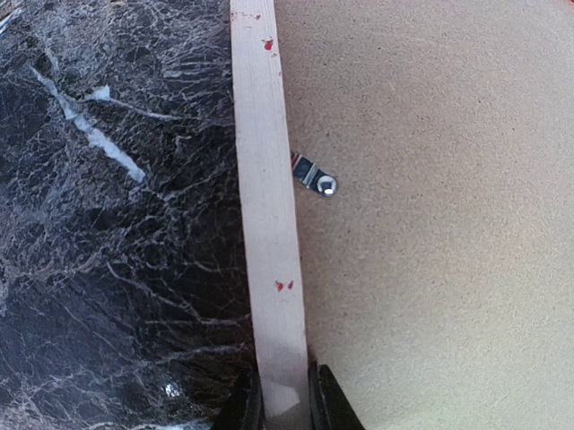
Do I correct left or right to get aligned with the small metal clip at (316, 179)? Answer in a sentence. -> Relative to the gripper, the small metal clip at (316, 179) is on the right.
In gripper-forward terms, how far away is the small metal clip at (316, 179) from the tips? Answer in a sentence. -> The gripper's remaining advance to be level with the small metal clip at (316, 179) is 1.6 inches.
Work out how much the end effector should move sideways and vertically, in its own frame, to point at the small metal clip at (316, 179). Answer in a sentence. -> In the tool frame, pointing the fingers straight at the small metal clip at (316, 179) calls for a shift of 0.4 inches right and 2.2 inches up.
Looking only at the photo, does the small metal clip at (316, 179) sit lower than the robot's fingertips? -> No.
